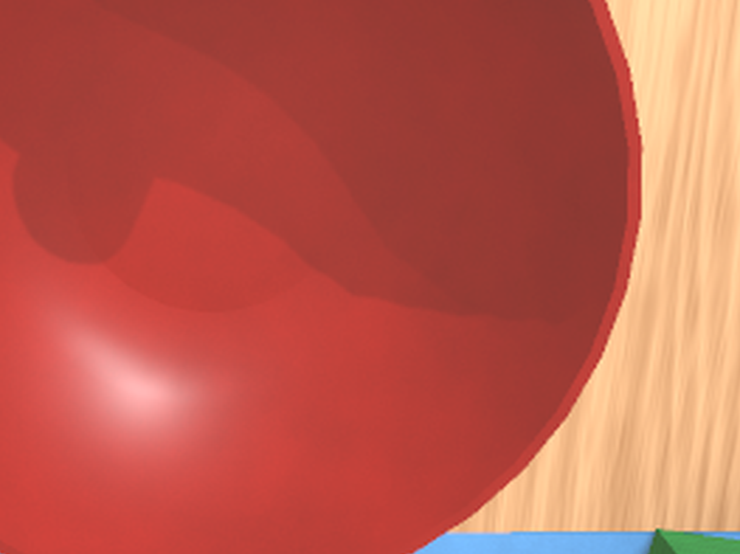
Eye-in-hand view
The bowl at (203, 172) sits 28 centimetres from the camera.
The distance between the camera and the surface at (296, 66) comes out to 28 centimetres.
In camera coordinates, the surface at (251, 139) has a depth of 28 centimetres.
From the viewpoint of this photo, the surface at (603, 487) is 33 centimetres away.
